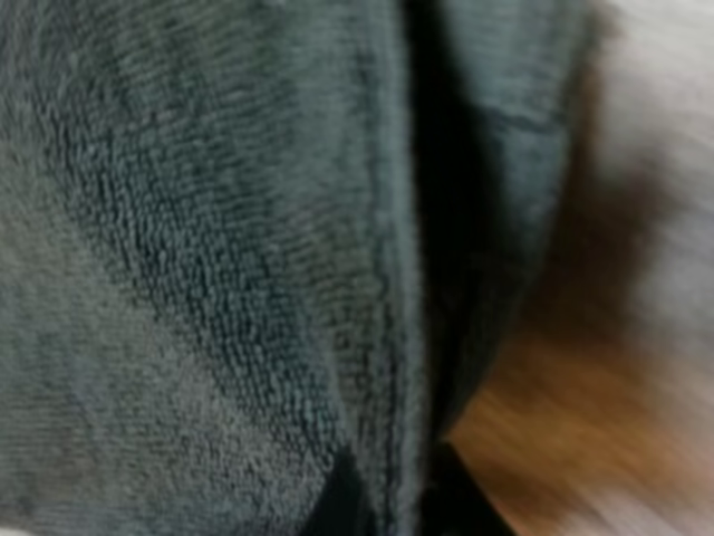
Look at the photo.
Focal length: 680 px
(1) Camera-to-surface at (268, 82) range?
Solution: Around 121 mm.
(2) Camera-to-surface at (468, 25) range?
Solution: Around 99 mm.
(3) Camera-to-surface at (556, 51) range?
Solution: Around 96 mm.
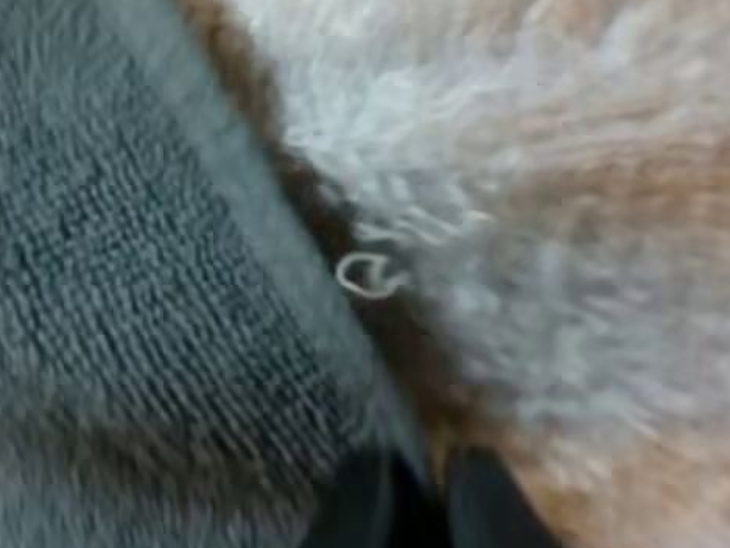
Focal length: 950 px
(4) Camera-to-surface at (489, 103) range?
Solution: Around 112 mm.
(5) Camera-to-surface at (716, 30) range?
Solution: Around 105 mm.
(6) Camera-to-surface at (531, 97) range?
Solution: Around 110 mm.
